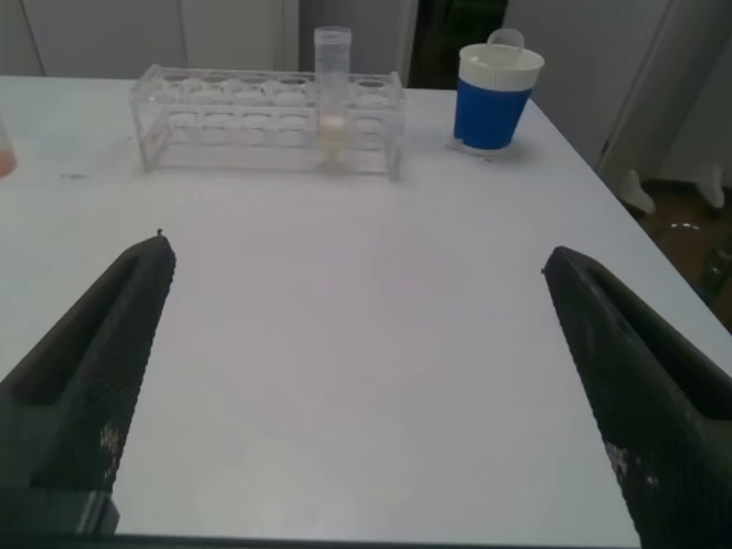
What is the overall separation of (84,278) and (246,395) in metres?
0.156

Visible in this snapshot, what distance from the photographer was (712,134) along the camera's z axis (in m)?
1.816

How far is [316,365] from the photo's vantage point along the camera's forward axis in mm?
287

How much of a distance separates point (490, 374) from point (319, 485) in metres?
0.121

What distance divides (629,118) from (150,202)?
5.055ft

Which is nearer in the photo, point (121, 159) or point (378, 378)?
point (378, 378)

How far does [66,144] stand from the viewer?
471 millimetres

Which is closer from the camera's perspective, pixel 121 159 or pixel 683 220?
pixel 121 159

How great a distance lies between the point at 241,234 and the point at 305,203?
0.068m

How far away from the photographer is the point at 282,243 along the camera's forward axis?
14.77 inches

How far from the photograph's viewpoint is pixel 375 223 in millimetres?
406

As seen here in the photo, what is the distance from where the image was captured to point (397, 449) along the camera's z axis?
0.826 ft

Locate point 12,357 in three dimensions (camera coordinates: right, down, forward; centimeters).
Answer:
(-20.6, 4.9, 26.8)

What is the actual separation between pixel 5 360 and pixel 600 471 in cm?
32.9

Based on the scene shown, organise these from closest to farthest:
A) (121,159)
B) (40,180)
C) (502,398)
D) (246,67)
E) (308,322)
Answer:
(502,398) < (308,322) < (40,180) < (121,159) < (246,67)

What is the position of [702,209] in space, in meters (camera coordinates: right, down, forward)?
(1.162, -0.225, 1.831)

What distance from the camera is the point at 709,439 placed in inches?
3.01

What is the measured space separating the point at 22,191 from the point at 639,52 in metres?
1.559

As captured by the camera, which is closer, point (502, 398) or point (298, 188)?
point (502, 398)

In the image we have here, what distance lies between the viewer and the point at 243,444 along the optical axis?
244mm

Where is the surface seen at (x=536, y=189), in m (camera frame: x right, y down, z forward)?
(0.154, -0.077, 0.469)

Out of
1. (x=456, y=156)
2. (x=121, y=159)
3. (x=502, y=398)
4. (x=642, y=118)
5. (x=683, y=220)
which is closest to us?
(x=502, y=398)

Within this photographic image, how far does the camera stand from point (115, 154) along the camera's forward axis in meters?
0.459
